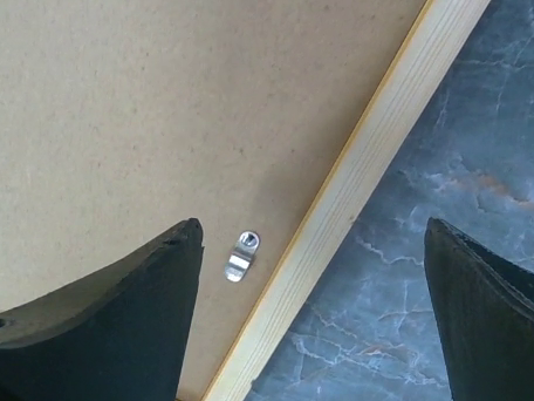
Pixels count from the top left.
- lateral move to align with the small metal clip located at <244, 251> (cm): left: 2.7
- jaw tips to the small metal clip located at <244, 251> forward along the gripper's pointing direction (cm): 2.1
